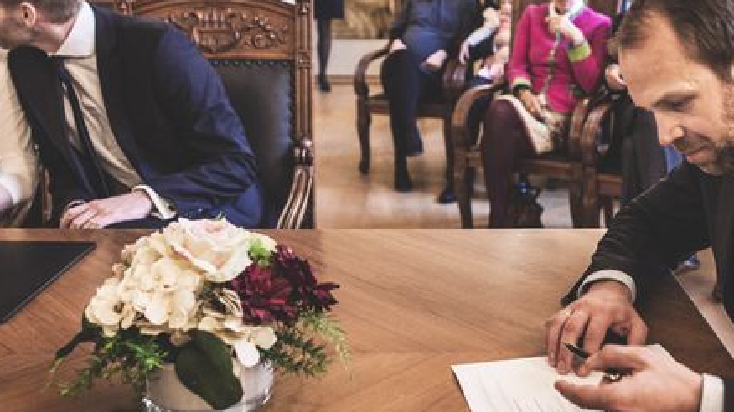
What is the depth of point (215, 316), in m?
1.119
